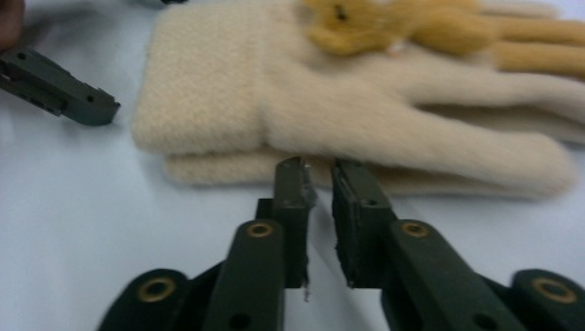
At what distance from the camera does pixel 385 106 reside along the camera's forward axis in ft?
0.308

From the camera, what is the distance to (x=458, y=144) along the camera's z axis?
0.089 metres

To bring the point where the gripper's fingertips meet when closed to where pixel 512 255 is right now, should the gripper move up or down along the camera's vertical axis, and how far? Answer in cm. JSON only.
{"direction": "down", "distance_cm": 2.3}

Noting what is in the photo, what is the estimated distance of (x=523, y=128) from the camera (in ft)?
0.383

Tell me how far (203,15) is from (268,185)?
7.7cm

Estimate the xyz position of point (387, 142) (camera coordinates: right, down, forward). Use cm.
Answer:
(2.8, -0.7, 8.9)

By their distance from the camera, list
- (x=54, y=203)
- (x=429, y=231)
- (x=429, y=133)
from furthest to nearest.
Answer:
(x=54, y=203) → (x=429, y=133) → (x=429, y=231)

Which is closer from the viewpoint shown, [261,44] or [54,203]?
[261,44]

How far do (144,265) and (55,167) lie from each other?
0.231ft

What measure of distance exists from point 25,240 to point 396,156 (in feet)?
0.496

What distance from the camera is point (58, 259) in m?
0.120

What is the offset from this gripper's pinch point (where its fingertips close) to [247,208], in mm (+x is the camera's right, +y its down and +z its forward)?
(-26, 10, 2)

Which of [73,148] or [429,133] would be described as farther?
[73,148]

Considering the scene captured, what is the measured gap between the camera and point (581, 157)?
0.392ft

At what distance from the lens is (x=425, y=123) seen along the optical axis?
0.091 metres

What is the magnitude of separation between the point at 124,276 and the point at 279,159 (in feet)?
0.253

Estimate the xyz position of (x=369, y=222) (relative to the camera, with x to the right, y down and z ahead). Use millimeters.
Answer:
(18, 14, 72)

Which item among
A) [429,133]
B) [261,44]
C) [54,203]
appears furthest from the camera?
[54,203]

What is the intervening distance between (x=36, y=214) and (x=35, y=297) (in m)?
0.036

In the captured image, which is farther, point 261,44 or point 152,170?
point 152,170

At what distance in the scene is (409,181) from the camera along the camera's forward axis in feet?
0.343

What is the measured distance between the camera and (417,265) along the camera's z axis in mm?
56

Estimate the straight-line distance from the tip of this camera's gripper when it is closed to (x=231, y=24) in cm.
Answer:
7.1

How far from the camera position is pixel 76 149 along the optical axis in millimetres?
147

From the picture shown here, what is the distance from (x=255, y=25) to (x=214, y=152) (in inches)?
2.10

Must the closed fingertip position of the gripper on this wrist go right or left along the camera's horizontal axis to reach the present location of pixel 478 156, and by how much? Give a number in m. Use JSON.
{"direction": "right", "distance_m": 0.047}

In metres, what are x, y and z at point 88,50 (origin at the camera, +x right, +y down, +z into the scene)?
(-0.126, -0.071, 0.184)
